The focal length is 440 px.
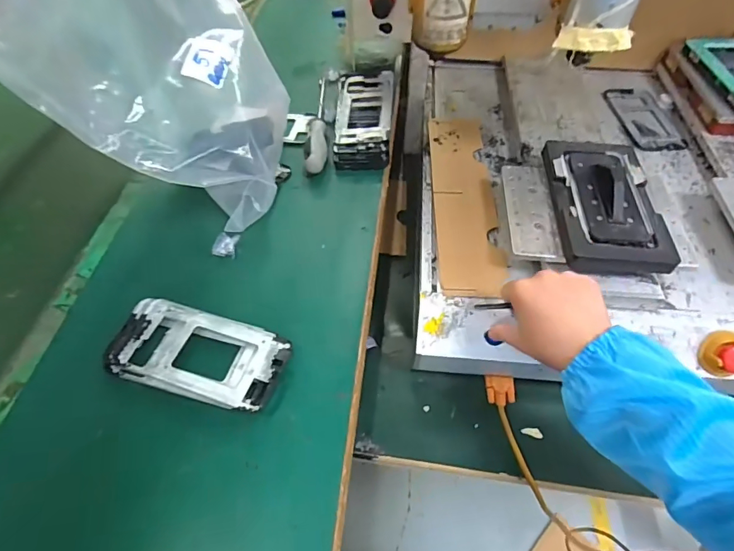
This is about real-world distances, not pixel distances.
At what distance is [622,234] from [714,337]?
0.502 ft

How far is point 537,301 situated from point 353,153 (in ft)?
1.040

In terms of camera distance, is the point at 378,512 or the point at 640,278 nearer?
the point at 640,278

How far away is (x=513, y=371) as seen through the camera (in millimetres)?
550

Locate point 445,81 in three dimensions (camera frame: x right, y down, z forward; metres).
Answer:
(0.139, -0.344, 0.781)

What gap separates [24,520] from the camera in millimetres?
345

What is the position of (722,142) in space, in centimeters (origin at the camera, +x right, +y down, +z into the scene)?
(50.9, -19.0, 63.1)

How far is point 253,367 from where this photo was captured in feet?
1.333

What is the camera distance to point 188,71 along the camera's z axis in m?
0.450

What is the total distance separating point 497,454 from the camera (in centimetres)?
51.0

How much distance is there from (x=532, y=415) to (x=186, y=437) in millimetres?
389

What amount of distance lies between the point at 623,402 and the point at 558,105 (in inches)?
20.21

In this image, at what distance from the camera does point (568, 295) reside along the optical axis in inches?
15.29

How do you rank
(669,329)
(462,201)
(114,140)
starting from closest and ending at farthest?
(114,140) → (669,329) → (462,201)

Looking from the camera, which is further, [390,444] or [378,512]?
[378,512]

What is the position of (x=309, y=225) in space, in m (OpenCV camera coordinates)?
(-0.070, -0.061, 0.537)

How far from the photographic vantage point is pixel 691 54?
2.323ft

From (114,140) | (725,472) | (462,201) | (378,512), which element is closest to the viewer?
(725,472)

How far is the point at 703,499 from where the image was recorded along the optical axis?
12.10 inches

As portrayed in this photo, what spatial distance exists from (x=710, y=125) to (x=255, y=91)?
64.7cm

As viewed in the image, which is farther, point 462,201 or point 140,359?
point 462,201

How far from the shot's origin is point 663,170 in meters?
0.632

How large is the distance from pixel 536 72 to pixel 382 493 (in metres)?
0.934
